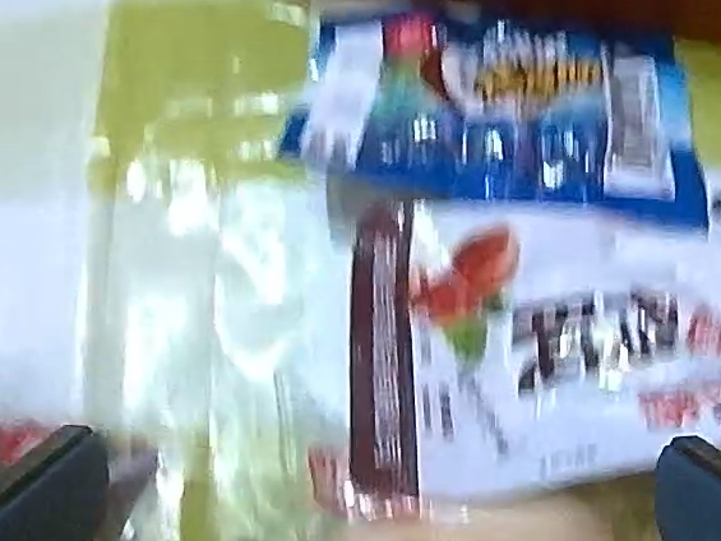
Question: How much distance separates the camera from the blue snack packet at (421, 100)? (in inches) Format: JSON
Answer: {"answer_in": 8.2}

